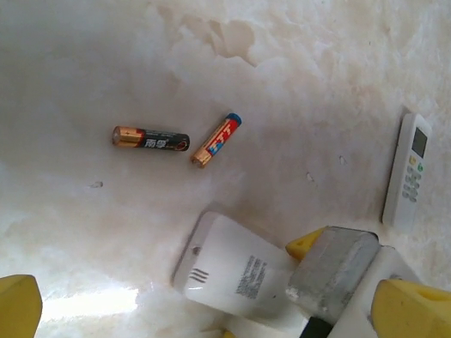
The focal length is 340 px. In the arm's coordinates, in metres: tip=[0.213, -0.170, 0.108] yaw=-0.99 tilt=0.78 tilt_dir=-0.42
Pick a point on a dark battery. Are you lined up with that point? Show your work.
Dark battery: at (130, 137)
Going straight down, the gripper lands at: (81, 229)
Gap right in the image ≈ 0.022 m
Gap up in the image ≈ 0.046 m
Image right, in the arm's axes = (cos(yaw), sin(yaw)) = (cos(-0.99), sin(-0.99)) = (0.549, -0.836)
Image up, in the arm's axes = (-sin(yaw), cos(yaw)) = (0.836, 0.549)
Move = gap right × image right + gap up × image up = 0.022 × (0.549, -0.836) + 0.046 × (0.836, 0.549) = (0.051, 0.007) m
Target = tip + move = (0.213, -0.170) + (0.051, 0.007) = (0.264, -0.163) m
Length of the move = √(0.051² + 0.007²) = 0.051 m
Lined up (within 0.02 m)? 0.051 ≥ 0.02, so no
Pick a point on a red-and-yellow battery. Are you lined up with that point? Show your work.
Red-and-yellow battery: at (228, 127)
Going straight down, the gripper lands at: (81, 229)
Gap right in the image ≈ 0.088 m
Gap up in the image ≈ 0.054 m
Image right, in the arm's axes = (cos(yaw), sin(yaw)) = (cos(-0.99), sin(-0.99)) = (0.549, -0.836)
Image up, in the arm's axes = (-sin(yaw), cos(yaw)) = (0.836, 0.549)
Move = gap right × image right + gap up × image up = 0.088 × (0.549, -0.836) + 0.054 × (0.836, 0.549) = (0.093, -0.044) m
Target = tip + move = (0.213, -0.170) + (0.093, -0.044) = (0.306, -0.214) m
Length of the move = √(0.093² + (-0.044)²) = 0.103 m
Lined up (within 0.02 m)? 0.103 ≥ 0.02, so no
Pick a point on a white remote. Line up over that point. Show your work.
White remote: at (409, 165)
Going straight down, the gripper lands at: (81, 229)
Gap right in the image ≈ 0.344 m
Gap up in the image ≈ 0.023 m
Image right, in the arm's axes = (cos(yaw), sin(yaw)) = (cos(-0.99), sin(-0.99)) = (0.549, -0.836)
Image up, in the arm's axes = (-sin(yaw), cos(yaw)) = (0.836, 0.549)
Move = gap right × image right + gap up × image up = 0.344 × (0.549, -0.836) + 0.023 × (0.836, 0.549) = (0.208, -0.275) m
Target = tip + move = (0.213, -0.170) + (0.208, -0.275) = (0.421, -0.445) m
Length of the move = √(0.208² + (-0.275)²) = 0.345 m
Lined up before the move (within 0.02 m)? 0.345 ≥ 0.02, so no
